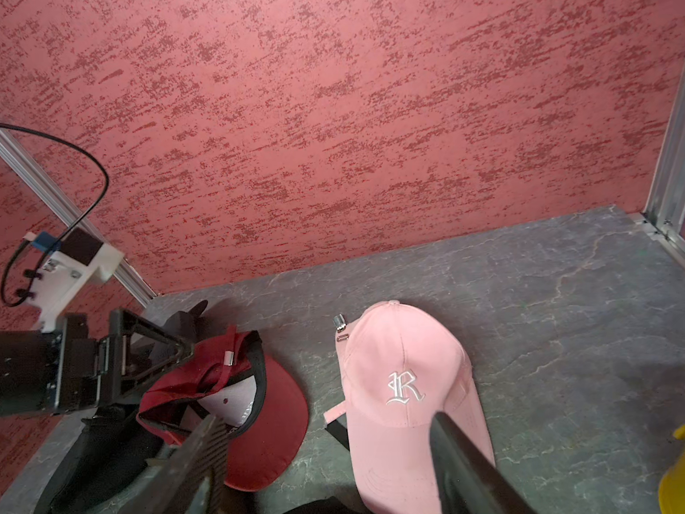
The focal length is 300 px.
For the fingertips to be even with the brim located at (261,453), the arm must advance 189 mm.
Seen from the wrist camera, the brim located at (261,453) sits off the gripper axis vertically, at 306 mm down.
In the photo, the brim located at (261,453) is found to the left of the gripper.
